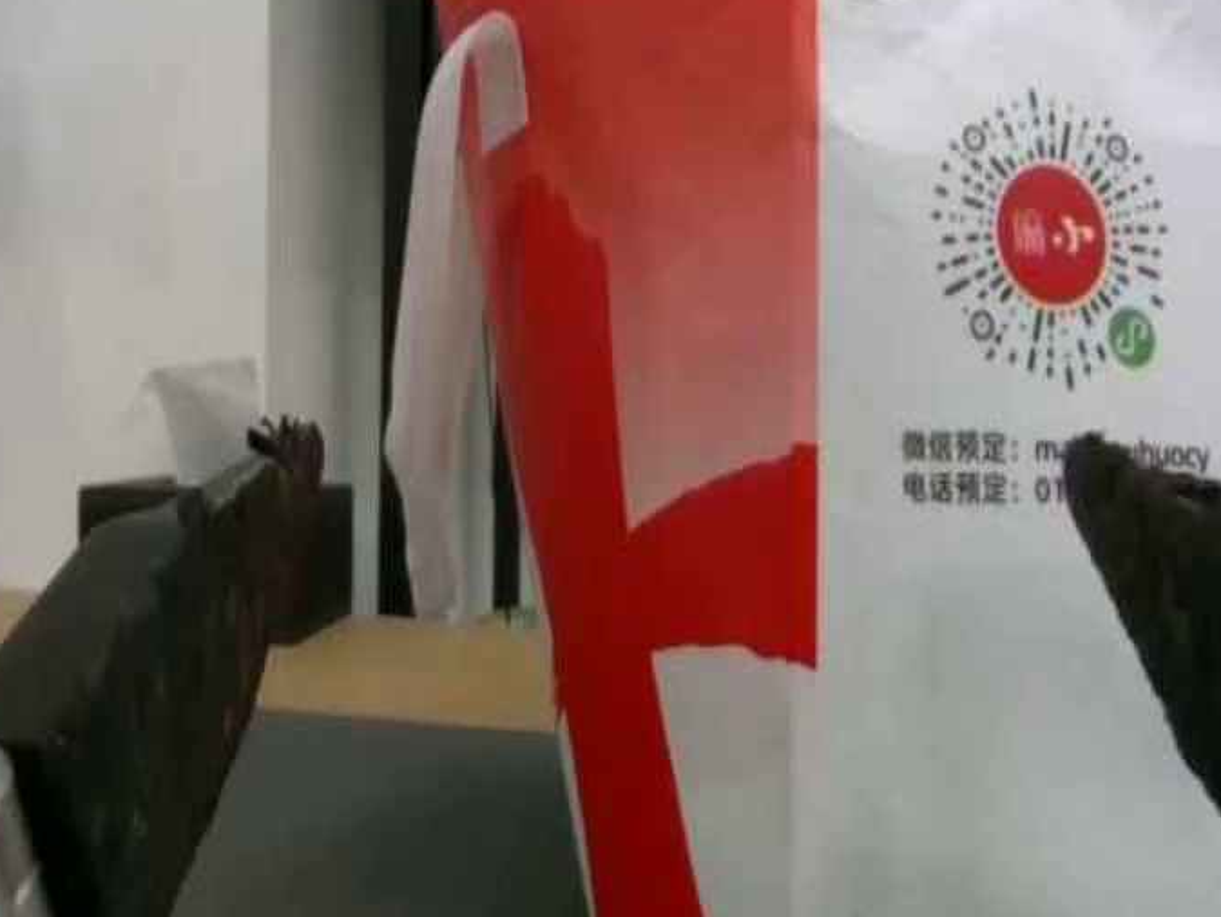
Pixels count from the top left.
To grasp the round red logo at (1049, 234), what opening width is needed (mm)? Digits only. 22
